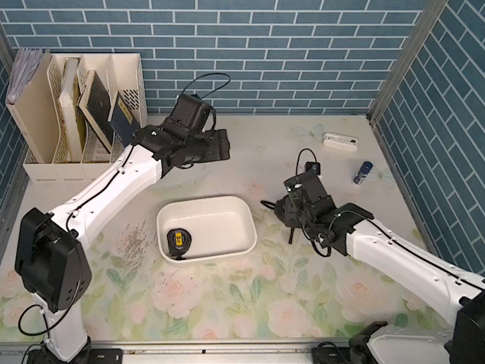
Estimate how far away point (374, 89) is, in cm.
119.6
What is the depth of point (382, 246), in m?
0.543
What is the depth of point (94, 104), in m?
1.006
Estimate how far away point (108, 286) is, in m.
0.868
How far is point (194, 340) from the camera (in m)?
0.803
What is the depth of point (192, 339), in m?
0.795
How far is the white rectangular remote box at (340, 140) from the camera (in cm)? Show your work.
Edges: (322, 137), (359, 144)
Physical span ≈ 11.8 cm
Apparent span = √((359 − 322)² + (144 − 137)²) = 38 px
Focal length ≈ 350 px
Distance from the camera = focal length × physical span ÷ apparent span = 350 × 11.8 ÷ 38 = 108.7 cm
